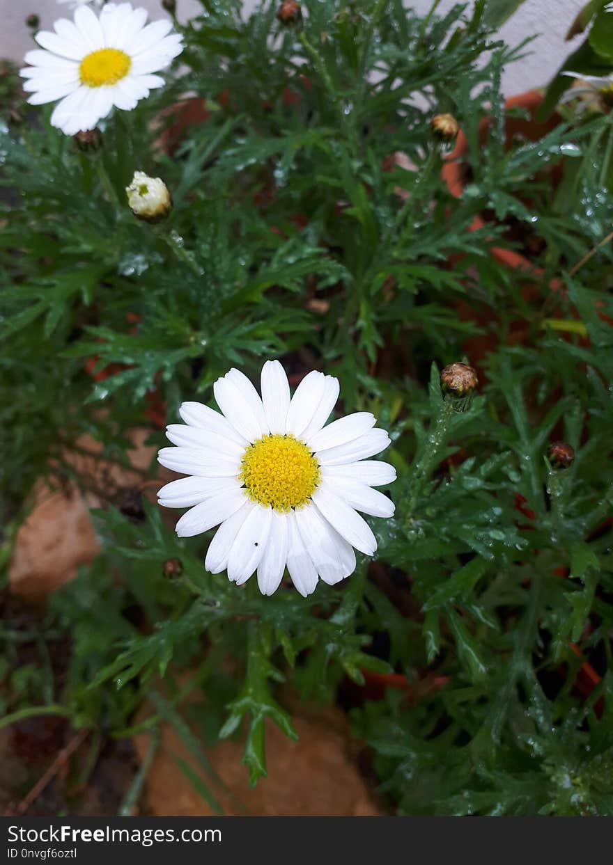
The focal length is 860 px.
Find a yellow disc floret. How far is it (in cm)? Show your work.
Location: (280, 472)
Opposite edges: (245, 452), (313, 491)
Size in pixels = sqrt((313 - 245)^2 + (491 - 452)^2) = 78 px
Physical size ≈ 1.5 cm
Depth = focal length * physical size / size in pixels = 860 * 1.5 / 78 = 16.5 cm
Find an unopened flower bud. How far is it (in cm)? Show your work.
Location: (148, 197)
Opposite edges: (134, 172), (162, 219)
Size in pixels = sqrt((162 - 134)^2 + (219 - 172)^2) = 55 px
Physical size ≈ 1.1 cm
Depth = focal length * physical size / size in pixels = 860 * 1.1 / 55 = 17.2 cm
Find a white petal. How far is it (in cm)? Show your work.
Location: (299, 559)
Opposite edges: (289, 512), (307, 594)
Size in pixels = sqrt((307 - 289)^2 + (594 - 512)^2) = 84 px
Physical size ≈ 1.5 cm
Depth = focal length * physical size / size in pixels = 860 * 1.5 / 84 = 15.4 cm
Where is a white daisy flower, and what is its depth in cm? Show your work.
Location: (277, 480)
Opposite edges: (180, 408), (374, 551)
Size in pixels = sqrt((374 - 180)^2 + (551 - 408)^2) = 241 px
Physical size ≈ 4.5 cm
Depth = focal length * physical size / size in pixels = 860 * 4.5 / 241 = 16.1 cm
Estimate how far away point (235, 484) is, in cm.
16.1
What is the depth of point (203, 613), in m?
0.204
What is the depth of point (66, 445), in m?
0.296
